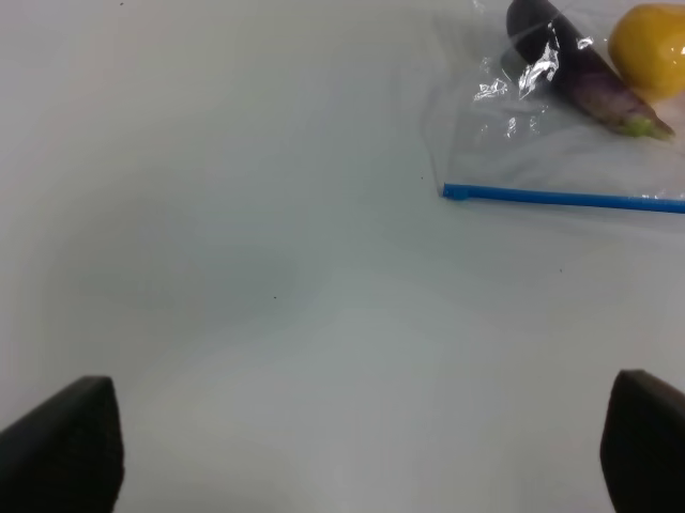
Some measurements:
Measure the straight-line distance from pixel (452, 22) to pixel (31, 388). (Unit: m) Answer in JSON. Answer: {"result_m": 0.452}
What is the Euclidean distance between pixel (617, 322) and pixel (157, 228)? (Unit: m) Answer in JSON. Answer: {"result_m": 0.314}
Determine the distance from pixel (177, 145) to pixel (358, 392). (Unit: m) Answer in JSON. Answer: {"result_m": 0.232}
Please report the distance between the lens and pixel (157, 228). (Unit: m) Answer in JSON. Answer: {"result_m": 0.448}
ok so pixel (617, 322) and pixel (154, 92), which one is further away from the camera in this shot
Answer in JSON. Answer: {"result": "pixel (154, 92)"}
From the camera's point of view, how much farther is pixel (177, 145) than pixel (358, 392)? (Unit: m) Answer in JSON. Answer: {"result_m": 0.092}
What's the distance from my viewpoint to pixel (452, 22)? (Unit: m) Answer in JSON. Answer: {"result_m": 0.590}
distance from camera to pixel (31, 388)? (Unit: m) Answer in JSON. Answer: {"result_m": 0.385}
